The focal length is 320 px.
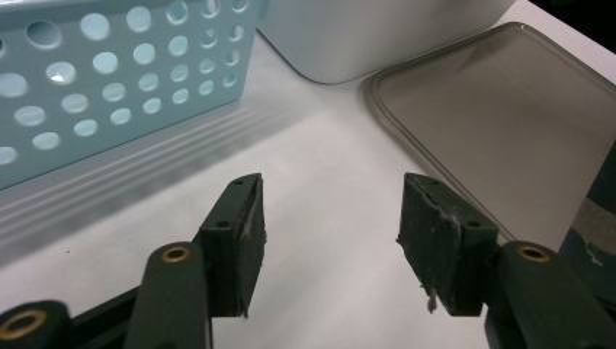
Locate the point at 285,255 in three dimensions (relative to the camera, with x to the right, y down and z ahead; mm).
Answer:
(-11, 40, 154)

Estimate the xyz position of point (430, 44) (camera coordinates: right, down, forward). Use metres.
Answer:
(0.107, -0.113, 0.273)

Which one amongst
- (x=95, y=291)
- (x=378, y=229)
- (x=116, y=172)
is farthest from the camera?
(x=378, y=229)

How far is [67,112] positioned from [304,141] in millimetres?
119

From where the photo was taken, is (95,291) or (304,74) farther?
(304,74)

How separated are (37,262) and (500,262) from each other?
0.159 metres

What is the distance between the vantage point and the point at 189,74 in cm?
15.3

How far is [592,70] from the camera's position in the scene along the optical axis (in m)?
0.356

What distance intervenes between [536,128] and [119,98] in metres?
0.317

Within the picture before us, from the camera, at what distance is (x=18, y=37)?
3.68 inches

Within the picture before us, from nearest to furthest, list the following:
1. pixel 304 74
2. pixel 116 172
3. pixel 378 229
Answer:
1. pixel 116 172
2. pixel 378 229
3. pixel 304 74

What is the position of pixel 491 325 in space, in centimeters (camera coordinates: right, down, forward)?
(3.9, 3.2, 6.6)

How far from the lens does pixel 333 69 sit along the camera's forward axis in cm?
21.5

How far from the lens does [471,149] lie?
23.6 cm

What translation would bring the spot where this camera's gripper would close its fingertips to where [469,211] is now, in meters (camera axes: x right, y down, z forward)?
(0.029, 0.002, -0.038)

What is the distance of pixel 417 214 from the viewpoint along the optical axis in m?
0.089

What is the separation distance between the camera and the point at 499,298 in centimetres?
6.5

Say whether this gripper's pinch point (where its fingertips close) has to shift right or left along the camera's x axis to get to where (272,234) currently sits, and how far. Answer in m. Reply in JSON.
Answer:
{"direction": "left", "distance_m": 0.027}

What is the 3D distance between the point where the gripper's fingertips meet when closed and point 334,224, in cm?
6.1

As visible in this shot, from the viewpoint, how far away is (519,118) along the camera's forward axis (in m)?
0.278

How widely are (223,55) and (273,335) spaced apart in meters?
0.133

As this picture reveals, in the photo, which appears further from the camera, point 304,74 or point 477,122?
point 477,122

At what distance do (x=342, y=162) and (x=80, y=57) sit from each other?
5.43 inches

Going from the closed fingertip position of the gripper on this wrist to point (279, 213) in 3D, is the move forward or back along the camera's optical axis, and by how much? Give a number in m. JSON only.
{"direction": "forward", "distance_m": 0.052}

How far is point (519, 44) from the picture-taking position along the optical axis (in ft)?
1.182

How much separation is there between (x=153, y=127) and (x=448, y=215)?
15.1 centimetres
